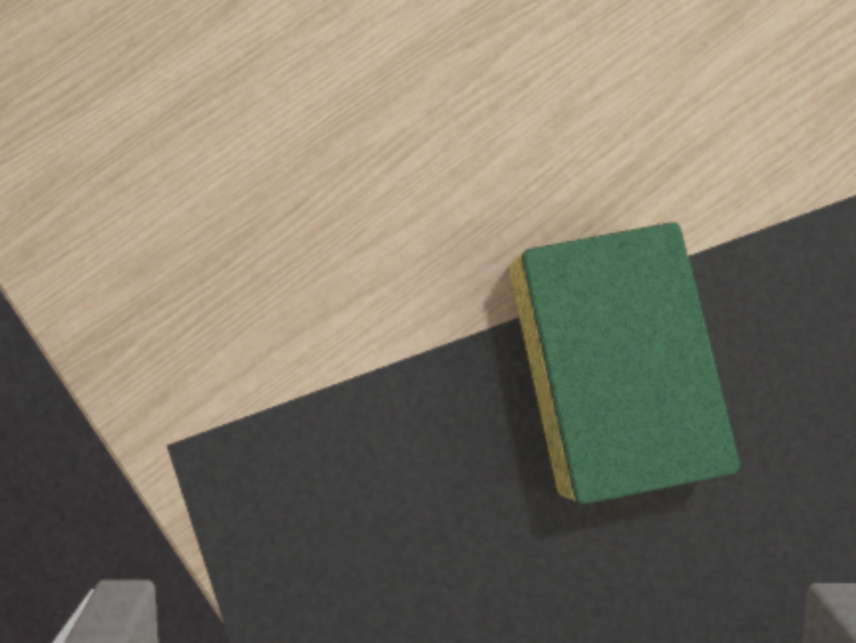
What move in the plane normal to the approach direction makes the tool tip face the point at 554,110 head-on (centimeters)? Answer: To aim the arm at the point at 554,110, jog it 6.5 cm right and 4.7 cm up.
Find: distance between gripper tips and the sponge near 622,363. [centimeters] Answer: The Euclidean distance from the gripper fingertips to the sponge near 622,363 is 27.9 cm.
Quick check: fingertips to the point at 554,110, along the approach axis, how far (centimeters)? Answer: The gripper's remaining advance to be level with the point at 554,110 is 33.5 cm.
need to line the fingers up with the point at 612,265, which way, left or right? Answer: The point at 612,265 lies to the gripper's right.
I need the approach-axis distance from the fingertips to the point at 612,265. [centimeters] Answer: Counting only the direction the gripper points, the point at 612,265 is ahead of the jaw tips by 27.5 cm.
